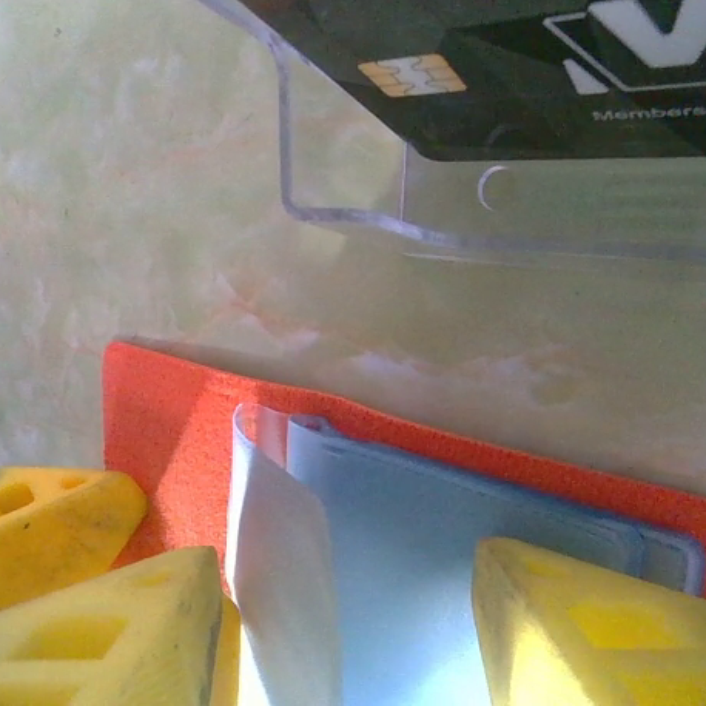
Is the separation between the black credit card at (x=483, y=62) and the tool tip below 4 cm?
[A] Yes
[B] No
B
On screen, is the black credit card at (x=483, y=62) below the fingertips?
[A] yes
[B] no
B
